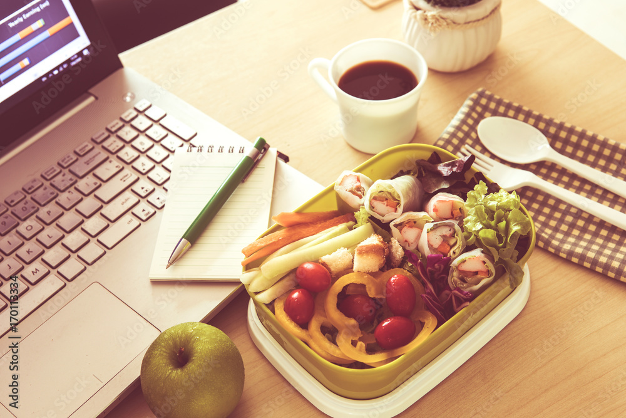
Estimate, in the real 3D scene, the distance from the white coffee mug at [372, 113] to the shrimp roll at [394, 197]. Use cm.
10.9 cm
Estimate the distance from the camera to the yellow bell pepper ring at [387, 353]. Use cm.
55.8 cm
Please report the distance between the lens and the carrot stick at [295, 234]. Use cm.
62.1 cm
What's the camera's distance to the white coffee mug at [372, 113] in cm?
68.7 cm
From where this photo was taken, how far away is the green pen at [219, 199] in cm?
67.6 cm
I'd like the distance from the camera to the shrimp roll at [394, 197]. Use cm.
60.7 cm
